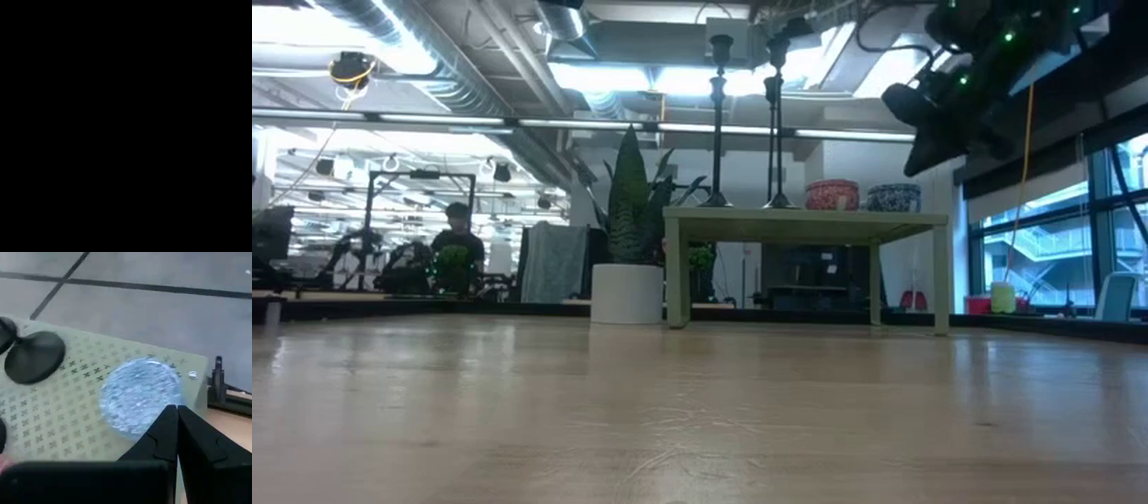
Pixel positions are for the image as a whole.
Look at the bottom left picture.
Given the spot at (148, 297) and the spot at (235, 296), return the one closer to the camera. spot at (235, 296)
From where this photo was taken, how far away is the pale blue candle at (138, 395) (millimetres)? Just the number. 157
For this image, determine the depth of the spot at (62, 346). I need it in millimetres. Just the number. 255
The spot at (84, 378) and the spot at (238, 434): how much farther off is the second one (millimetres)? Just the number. 54
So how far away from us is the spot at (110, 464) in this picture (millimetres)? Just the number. 36
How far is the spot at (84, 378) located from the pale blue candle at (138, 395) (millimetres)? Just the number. 89
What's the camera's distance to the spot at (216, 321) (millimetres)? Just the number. 1444
